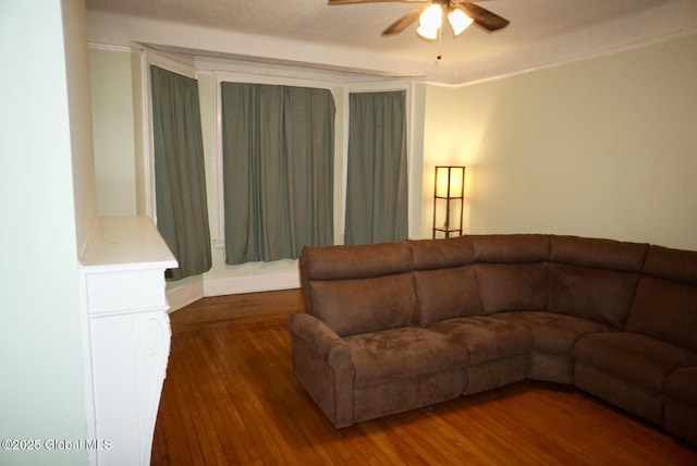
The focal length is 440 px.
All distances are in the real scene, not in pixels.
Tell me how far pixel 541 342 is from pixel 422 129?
2.96 m

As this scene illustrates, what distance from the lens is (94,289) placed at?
152 cm

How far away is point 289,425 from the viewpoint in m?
2.50

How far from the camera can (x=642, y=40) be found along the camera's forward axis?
3.40 meters

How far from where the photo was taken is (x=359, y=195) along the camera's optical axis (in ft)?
18.0

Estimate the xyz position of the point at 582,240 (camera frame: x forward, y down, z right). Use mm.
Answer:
(3430, 55, 1817)

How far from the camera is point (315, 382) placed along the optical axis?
8.50ft

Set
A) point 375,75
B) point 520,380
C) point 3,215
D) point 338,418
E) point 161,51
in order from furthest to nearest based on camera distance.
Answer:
point 375,75 → point 161,51 → point 520,380 → point 338,418 → point 3,215

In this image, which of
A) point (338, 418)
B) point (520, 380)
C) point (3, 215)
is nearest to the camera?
point (3, 215)

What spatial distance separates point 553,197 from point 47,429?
4.12 m

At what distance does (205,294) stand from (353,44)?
3.12 m

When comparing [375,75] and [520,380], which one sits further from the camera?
[375,75]

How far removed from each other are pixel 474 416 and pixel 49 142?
2.50 meters

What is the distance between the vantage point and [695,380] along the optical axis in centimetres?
224

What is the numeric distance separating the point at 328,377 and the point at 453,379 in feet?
2.64

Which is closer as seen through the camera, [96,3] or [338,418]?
[338,418]

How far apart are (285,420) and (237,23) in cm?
318

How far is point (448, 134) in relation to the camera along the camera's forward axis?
528 centimetres

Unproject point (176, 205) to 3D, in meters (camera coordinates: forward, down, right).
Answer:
(4.31, -0.27, -1.68)

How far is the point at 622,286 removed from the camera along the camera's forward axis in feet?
10.2

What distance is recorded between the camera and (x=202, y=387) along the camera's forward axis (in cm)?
292

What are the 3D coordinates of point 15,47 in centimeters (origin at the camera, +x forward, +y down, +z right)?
(138, -58, -104)
